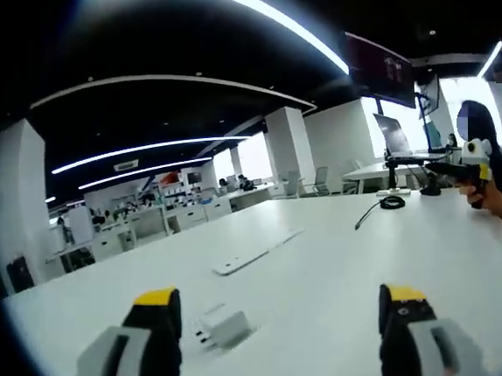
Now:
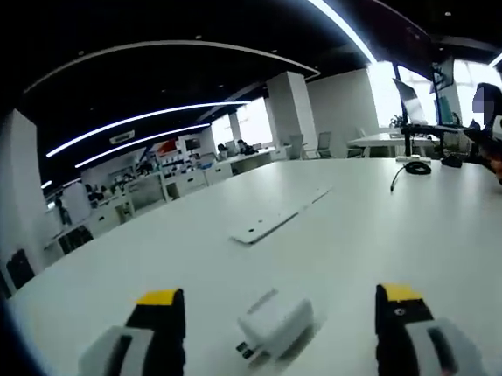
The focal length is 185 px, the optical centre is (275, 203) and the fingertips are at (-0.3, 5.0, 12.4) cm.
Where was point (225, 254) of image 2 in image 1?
[205, 281]
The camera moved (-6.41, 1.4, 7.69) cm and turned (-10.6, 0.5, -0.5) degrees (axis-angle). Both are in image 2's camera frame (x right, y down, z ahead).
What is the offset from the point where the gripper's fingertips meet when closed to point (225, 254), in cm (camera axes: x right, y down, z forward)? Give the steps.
Same point in image 1: (205, 281)
Lens distortion: too large to triangulate
Depth by eye ≈ 26.4 cm
Right of the camera ≈ -7.6 cm
Down from the camera ≈ 7.6 cm
Offset = (right, down, depth) − fingertips = (-7.6, 7.6, 26.4) − (-0.3, 5.0, 12.4) = (-7.3, 2.6, 14.0) cm
Is that point where the fingertips would close? no
